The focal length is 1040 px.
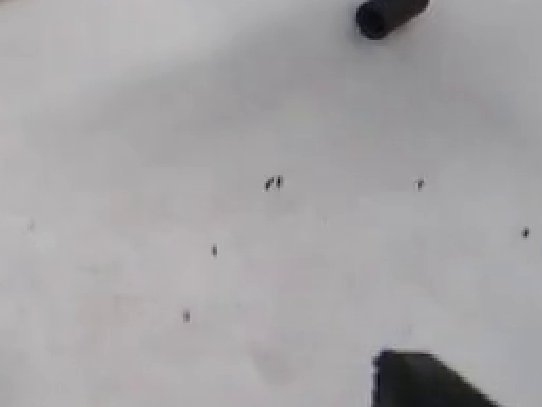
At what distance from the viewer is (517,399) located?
0.42 m

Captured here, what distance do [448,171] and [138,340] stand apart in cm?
17.1

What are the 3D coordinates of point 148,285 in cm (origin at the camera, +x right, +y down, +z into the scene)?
(-4.3, 2.9, 36.9)

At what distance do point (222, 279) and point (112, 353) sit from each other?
2.14 inches

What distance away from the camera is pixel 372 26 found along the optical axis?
47.9cm

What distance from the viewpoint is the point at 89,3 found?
419 millimetres

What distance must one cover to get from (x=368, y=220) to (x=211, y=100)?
0.08 metres

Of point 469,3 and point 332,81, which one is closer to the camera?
point 332,81

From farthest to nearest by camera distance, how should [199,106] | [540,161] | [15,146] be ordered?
[540,161] > [199,106] > [15,146]

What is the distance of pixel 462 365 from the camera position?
1.367 ft

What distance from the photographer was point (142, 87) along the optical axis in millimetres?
410

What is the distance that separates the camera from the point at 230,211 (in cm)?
40.1

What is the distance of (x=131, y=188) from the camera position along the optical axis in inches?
15.18

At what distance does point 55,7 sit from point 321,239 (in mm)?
141

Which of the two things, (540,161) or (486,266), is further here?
(540,161)

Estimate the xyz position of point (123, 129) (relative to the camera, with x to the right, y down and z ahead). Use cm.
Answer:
(-5.6, -2.8, 39.7)

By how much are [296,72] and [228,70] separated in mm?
33

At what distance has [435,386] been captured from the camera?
109 mm

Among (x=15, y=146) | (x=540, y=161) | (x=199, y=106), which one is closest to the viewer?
(x=15, y=146)

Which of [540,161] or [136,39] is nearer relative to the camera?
[136,39]

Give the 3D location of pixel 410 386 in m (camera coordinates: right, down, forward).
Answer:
(0.014, 0.018, 0.109)

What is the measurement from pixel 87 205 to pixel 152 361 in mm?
61

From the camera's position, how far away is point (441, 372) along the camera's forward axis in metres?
0.11
